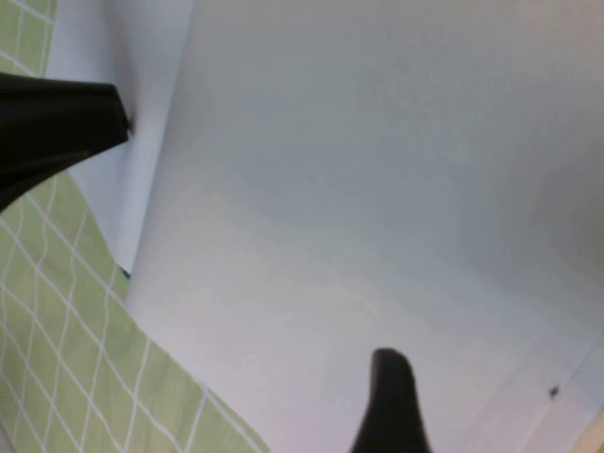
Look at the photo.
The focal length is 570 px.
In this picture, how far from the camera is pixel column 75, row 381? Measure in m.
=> roughly 0.362 m
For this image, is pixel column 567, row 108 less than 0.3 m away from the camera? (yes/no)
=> yes
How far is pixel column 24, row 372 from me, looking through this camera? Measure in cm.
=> roughly 42.5 cm
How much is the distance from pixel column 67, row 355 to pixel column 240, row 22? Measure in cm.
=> roughly 25.4 cm
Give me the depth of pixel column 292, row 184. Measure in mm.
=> roughly 198 mm
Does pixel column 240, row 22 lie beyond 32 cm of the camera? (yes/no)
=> no
